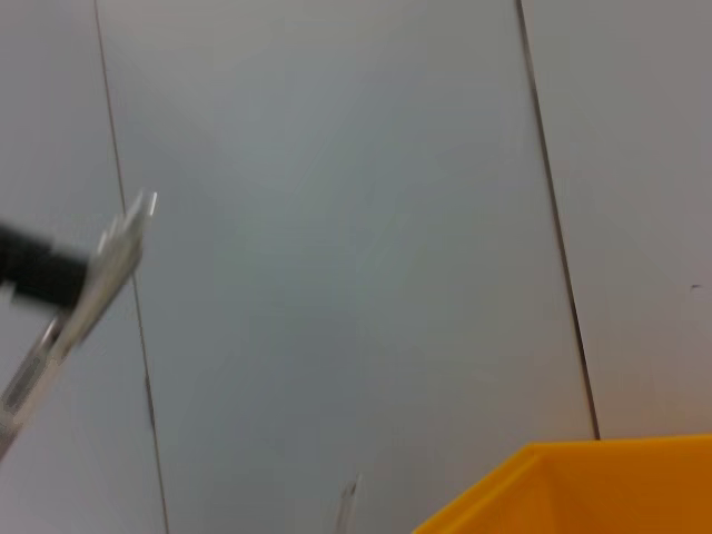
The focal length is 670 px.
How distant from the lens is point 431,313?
0.513 meters

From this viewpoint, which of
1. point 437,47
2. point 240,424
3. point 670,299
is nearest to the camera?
point 670,299

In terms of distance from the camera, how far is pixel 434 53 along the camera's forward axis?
0.511 m

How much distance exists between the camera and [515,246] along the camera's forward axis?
484 mm

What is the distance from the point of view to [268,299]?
57.8 cm

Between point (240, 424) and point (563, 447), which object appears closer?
point (563, 447)

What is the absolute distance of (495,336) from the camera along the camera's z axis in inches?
19.34

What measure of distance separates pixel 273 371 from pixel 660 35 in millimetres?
383

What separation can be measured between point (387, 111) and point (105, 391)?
0.382m

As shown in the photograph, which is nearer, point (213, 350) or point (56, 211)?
point (213, 350)

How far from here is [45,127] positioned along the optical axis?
68.3 centimetres

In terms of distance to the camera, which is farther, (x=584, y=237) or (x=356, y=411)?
(x=356, y=411)

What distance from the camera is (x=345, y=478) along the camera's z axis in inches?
21.55

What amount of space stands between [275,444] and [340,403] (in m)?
0.075

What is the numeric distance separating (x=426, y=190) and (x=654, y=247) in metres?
0.166

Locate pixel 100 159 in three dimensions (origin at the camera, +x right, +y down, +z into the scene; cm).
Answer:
(-25.3, -10.5, 65.4)

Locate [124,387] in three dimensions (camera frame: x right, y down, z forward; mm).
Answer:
(-228, 113, 646)

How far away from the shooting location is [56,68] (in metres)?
0.677

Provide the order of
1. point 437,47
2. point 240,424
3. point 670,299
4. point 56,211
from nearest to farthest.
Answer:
point 670,299, point 437,47, point 240,424, point 56,211

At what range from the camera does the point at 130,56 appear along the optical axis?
0.638 meters

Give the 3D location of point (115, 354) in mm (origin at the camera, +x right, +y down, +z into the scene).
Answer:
(-238, 82, 650)

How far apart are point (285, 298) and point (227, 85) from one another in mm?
195

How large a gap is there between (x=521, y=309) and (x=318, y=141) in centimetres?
21.4
